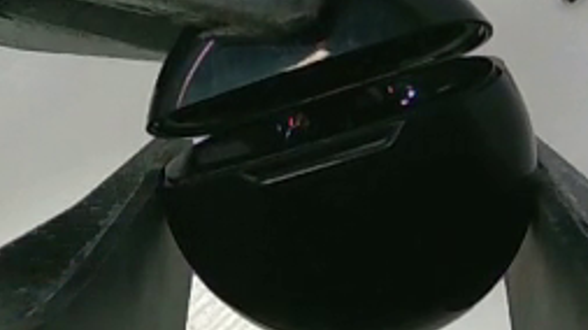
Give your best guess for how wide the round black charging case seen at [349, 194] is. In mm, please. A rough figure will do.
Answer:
47
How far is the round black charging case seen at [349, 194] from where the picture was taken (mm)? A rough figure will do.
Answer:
112
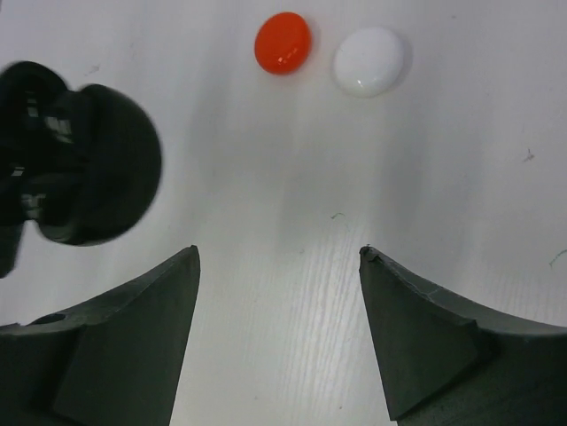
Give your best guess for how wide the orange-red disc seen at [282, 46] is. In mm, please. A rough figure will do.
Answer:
48
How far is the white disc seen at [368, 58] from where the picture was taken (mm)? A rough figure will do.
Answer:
240
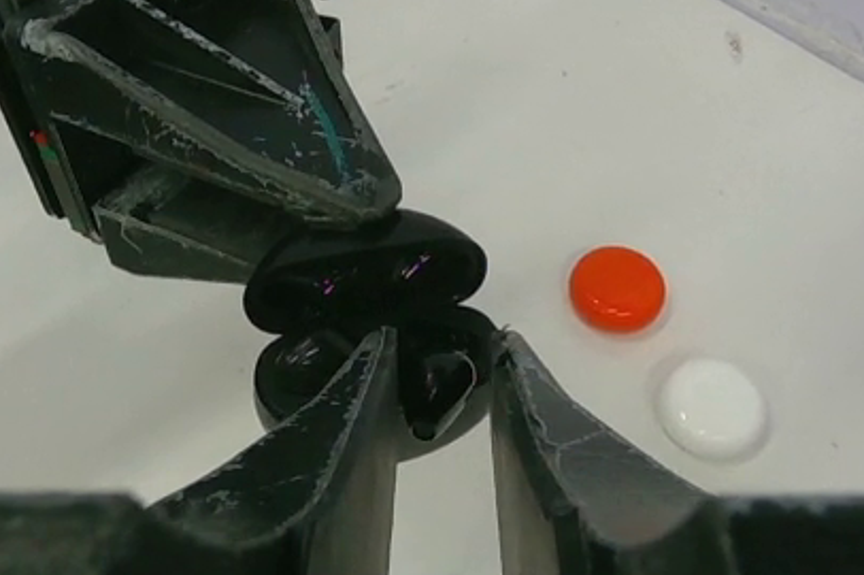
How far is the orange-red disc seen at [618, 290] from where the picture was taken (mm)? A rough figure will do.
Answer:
422
